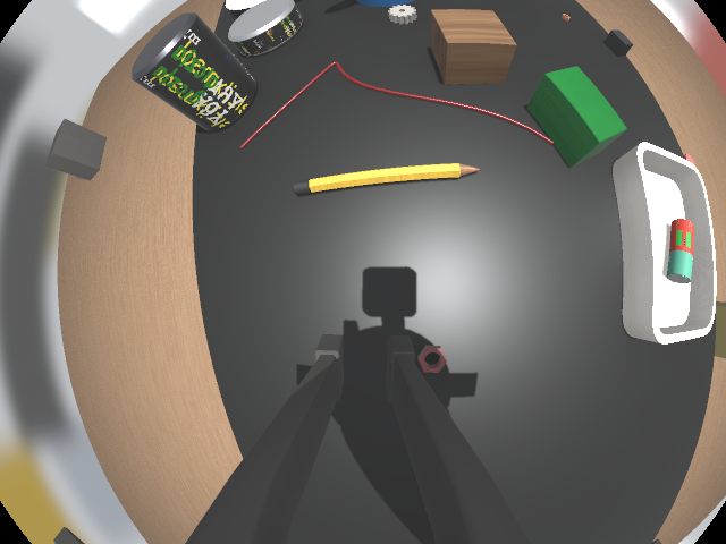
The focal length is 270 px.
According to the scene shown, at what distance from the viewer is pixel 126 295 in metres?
1.419

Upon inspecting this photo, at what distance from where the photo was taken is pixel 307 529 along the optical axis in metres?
0.174

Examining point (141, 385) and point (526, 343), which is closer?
point (526, 343)

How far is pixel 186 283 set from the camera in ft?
4.177

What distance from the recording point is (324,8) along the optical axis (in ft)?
0.671

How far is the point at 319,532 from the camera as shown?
172mm

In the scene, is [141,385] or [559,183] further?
[141,385]

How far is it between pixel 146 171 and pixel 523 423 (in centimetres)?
234.4

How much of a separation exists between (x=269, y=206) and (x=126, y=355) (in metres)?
2.230

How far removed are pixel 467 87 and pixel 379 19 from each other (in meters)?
0.133

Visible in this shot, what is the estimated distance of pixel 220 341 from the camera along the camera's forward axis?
0.199 m

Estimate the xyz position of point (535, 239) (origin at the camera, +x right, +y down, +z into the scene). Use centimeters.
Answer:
(11.8, -2.2, 15.5)

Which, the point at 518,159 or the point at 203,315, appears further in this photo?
the point at 203,315

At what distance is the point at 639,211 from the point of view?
0.114m

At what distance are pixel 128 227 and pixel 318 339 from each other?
219.3 cm

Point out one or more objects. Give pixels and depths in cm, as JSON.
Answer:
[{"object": "nut", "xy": [435, 366], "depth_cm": 15.9}, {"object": "tray", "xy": [646, 248], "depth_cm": 11.0}, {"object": "pencil", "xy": [381, 177], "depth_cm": 16.9}, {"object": "gear", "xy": [402, 14], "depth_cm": 17.4}, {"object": "block", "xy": [574, 115], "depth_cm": 11.4}, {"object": "can", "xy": [195, 73], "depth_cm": 13.7}]

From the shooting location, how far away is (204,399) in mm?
1218

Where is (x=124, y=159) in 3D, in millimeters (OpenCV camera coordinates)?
(-2158, -1020, 1570)
